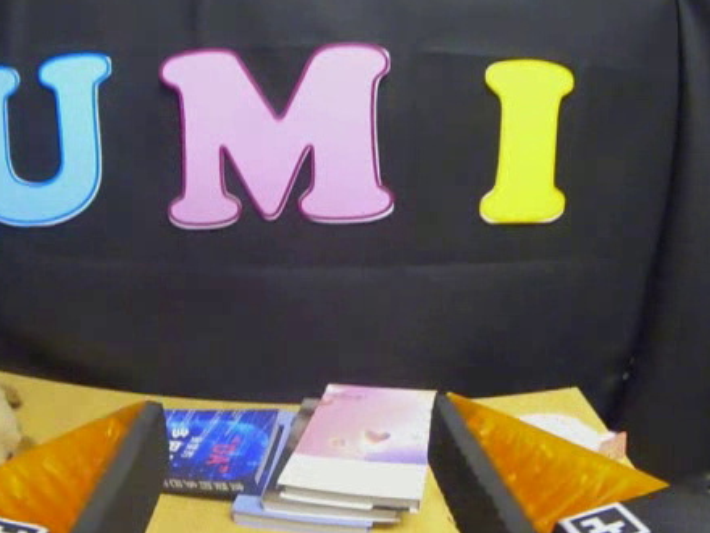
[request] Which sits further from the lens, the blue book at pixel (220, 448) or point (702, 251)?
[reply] Point (702, 251)
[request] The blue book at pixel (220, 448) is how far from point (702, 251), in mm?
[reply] Approx. 929mm
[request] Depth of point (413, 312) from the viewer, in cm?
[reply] Approx. 92.2cm
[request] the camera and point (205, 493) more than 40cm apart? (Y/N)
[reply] Y
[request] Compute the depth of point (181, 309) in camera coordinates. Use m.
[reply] Approx. 0.892m
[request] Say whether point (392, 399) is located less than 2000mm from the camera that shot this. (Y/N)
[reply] Y
